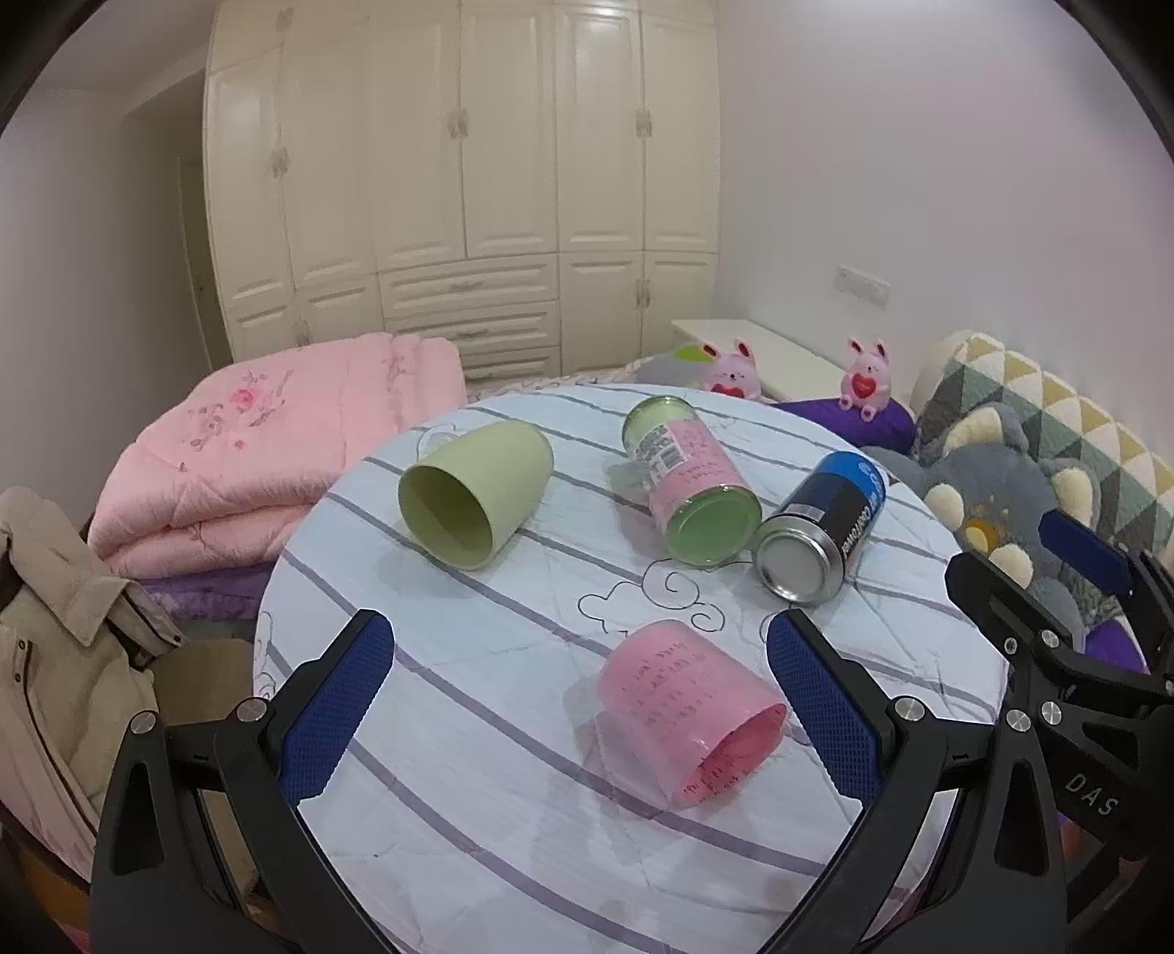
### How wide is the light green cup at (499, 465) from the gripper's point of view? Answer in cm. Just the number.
7.3

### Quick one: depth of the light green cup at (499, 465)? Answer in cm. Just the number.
28.7

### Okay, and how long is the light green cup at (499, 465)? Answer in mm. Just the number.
117

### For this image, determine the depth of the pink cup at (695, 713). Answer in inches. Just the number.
5.9

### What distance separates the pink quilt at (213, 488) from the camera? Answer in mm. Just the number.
658

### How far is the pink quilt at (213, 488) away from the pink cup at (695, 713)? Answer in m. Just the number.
0.899

